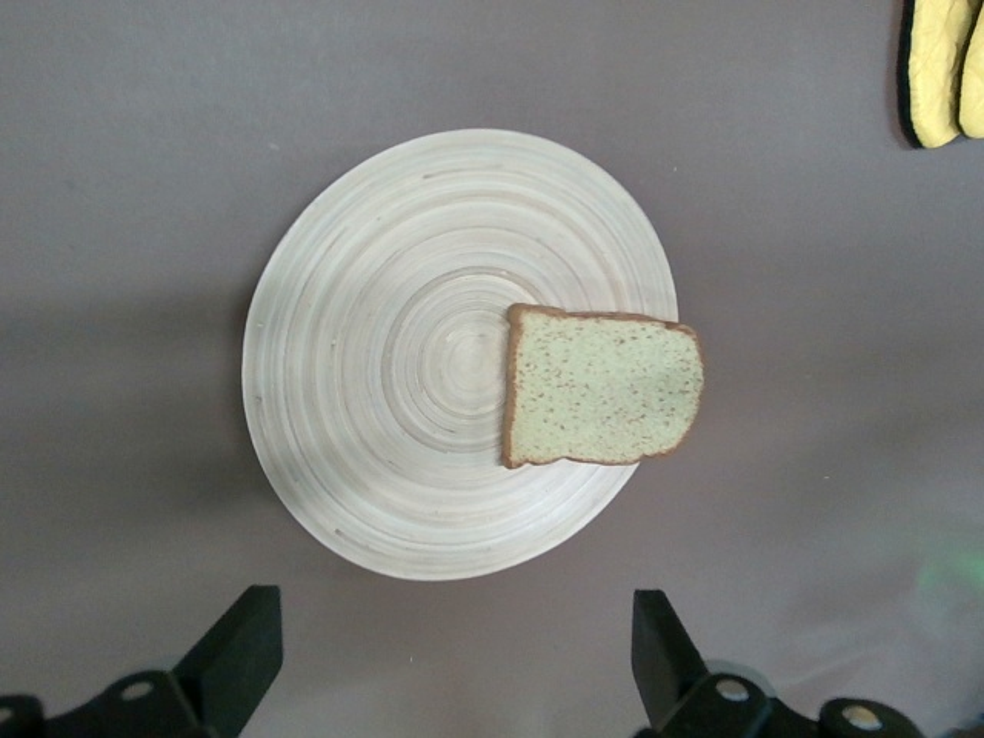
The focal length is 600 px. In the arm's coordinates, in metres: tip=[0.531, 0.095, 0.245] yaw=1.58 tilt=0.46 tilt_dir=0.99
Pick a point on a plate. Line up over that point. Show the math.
Plate: at (374, 352)
Going straight down, the gripper lands at: (335, 365)
Error right in the image: about 0.025 m
Error up in the image: about 0.004 m
Image right, in the arm's axes = (cos(yaw), sin(yaw)) = (cos(1.58), sin(1.58)) = (-0.009, 1.000)
Image up, in the arm's axes = (-sin(yaw), cos(yaw)) = (-1.000, -0.009)
Move = error right * image right + error up * image up = 0.025 * (-0.009, 1.000) + 0.004 * (-1.000, -0.009) = (-0.004, 0.025) m
Goal = tip + move = (0.531, 0.095) + (-0.004, 0.025) = (0.527, 0.120) m
Length of the move = sqrt((-0.004)^2 + 0.025^2) = 0.025 m
Already lined up (within 0.02 m)? 0.025 >= 0.02, so no
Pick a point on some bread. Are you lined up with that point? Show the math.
Bread: at (603, 385)
Going straight down, the gripper lands at: (335, 365)
Error right in the image: about 0.177 m
Error up in the image: about -0.033 m
Image right, in the arm's axes = (cos(yaw), sin(yaw)) = (cos(1.58), sin(1.58)) = (-0.009, 1.000)
Image up, in the arm's axes = (-sin(yaw), cos(yaw)) = (-1.000, -0.009)
Move = error right * image right + error up * image up = 0.177 * (-0.009, 1.000) + (-0.033) * (-1.000, -0.009) = (0.031, 0.177) m
Goal = tip + move = (0.531, 0.095) + (0.031, 0.177) = (0.562, 0.272) m
Length of the move = sqrt(0.031^2 + 0.177^2) = 0.180 m
Lined up (within 0.02 m)? 0.180 >= 0.02, so no
